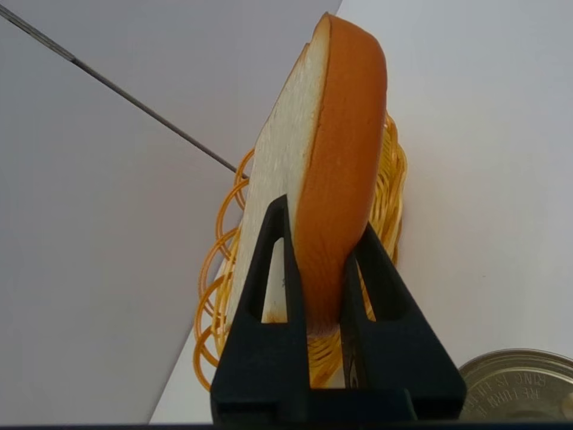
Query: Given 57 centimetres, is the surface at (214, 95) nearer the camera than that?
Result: Yes
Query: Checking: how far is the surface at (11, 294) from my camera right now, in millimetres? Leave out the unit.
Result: 222
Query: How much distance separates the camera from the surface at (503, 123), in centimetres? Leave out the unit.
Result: 21.7
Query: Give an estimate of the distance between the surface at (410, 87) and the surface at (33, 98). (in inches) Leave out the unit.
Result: 9.5
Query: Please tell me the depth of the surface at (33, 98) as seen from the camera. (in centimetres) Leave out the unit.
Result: 21.7
